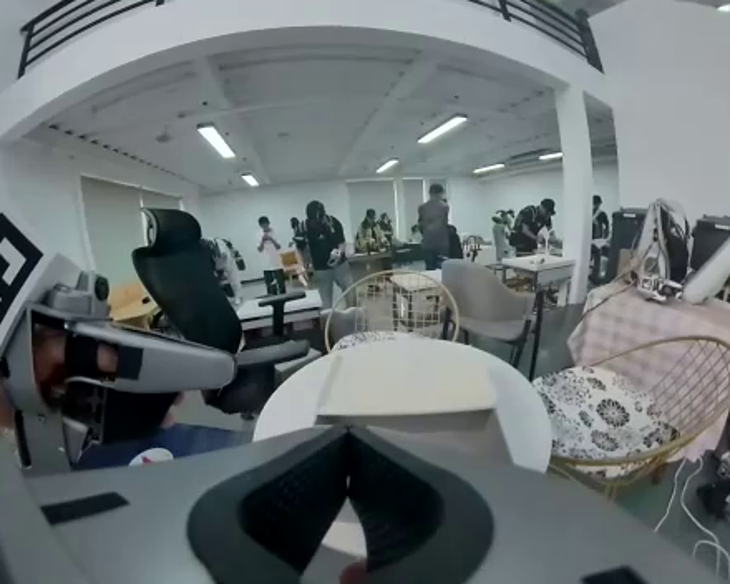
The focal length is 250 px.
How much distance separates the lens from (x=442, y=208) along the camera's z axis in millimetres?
3196

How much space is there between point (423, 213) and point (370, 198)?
2574mm

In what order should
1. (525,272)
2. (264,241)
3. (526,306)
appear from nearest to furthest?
(526,306), (525,272), (264,241)

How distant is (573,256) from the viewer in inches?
90.62

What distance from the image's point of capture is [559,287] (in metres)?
2.471

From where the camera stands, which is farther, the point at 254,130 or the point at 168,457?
the point at 254,130

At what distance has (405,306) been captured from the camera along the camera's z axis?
1937 mm

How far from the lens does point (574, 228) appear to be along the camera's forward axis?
7.279 feet

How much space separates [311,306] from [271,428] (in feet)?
4.386

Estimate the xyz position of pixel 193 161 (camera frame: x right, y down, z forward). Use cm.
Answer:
(-311.4, -244.6, 380.3)

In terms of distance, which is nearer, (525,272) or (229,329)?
(229,329)

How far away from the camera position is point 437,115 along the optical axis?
3340 millimetres

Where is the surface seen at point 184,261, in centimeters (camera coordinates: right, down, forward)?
(-68.9, -12.7, 83.7)

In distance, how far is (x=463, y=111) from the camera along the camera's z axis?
315.5 centimetres

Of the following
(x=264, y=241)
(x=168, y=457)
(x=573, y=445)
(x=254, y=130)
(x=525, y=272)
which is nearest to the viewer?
(x=573, y=445)

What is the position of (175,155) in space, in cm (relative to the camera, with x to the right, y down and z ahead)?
(-309.0, -231.4, 326.9)

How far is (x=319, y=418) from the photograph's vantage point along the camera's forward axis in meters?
0.311

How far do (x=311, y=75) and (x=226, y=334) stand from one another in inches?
106.14

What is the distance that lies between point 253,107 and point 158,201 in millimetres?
3259

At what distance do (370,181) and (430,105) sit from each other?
2.526m

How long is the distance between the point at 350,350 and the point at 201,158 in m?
4.952

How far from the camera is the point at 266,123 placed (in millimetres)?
3079

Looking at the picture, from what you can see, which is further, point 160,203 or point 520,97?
point 160,203
